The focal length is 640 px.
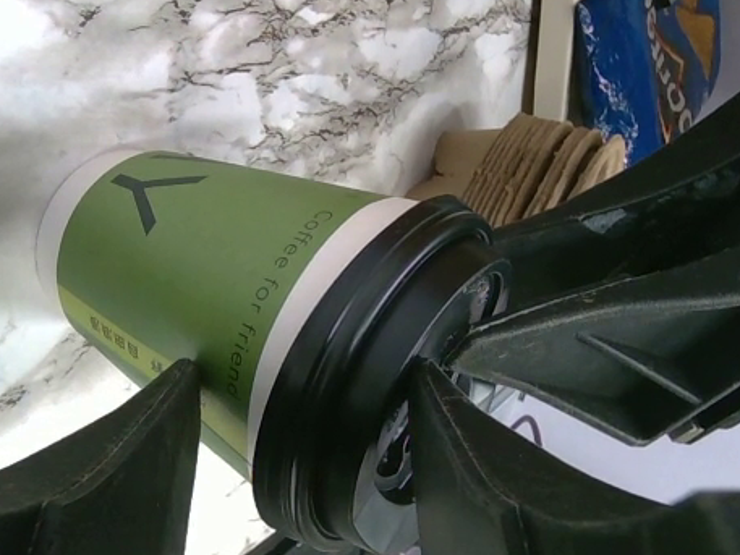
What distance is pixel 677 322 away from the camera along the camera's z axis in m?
0.184

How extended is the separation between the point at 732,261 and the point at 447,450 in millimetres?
115

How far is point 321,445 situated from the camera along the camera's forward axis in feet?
0.415

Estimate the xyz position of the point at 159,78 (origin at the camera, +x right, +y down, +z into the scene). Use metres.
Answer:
(-0.068, -0.064, 0.200)

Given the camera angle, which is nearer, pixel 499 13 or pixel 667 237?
pixel 667 237

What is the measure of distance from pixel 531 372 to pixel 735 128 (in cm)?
9.3

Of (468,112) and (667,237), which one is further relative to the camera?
(468,112)

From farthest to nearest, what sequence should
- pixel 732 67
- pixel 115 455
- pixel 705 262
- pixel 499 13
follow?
pixel 732 67
pixel 499 13
pixel 705 262
pixel 115 455

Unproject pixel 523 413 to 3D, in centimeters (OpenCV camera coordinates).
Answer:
(20.3, 18.1, 84.9)

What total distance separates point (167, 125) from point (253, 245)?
91mm

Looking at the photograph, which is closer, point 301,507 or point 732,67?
point 301,507

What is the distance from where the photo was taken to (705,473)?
0.761m

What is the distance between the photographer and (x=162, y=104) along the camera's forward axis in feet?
0.672

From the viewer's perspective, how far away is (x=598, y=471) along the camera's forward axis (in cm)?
83.5

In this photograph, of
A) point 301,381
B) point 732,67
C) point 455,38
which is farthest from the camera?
point 732,67

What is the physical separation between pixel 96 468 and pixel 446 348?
8.7 centimetres

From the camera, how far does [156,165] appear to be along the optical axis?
178 mm

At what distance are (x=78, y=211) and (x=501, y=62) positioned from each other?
32.7 cm

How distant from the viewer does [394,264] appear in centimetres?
12.8

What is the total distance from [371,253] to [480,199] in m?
0.217

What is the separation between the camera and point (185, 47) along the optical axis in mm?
205

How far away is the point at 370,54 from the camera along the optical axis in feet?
0.969

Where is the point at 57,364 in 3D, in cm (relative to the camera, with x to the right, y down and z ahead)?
(-10.5, 2.9, 20.5)
